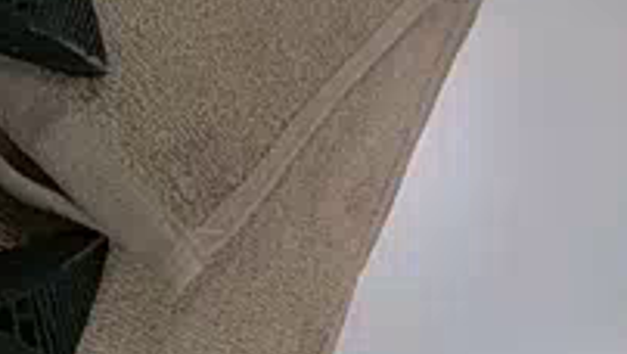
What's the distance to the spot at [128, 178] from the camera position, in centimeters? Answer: 20.9 centimeters.
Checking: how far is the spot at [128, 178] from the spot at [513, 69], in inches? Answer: 10.0 inches.
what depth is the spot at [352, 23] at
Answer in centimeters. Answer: 28.4 centimeters.
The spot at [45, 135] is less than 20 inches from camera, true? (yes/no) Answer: Yes.
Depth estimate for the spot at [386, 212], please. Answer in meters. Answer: 0.296 meters.
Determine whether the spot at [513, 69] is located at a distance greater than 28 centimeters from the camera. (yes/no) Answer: Yes.
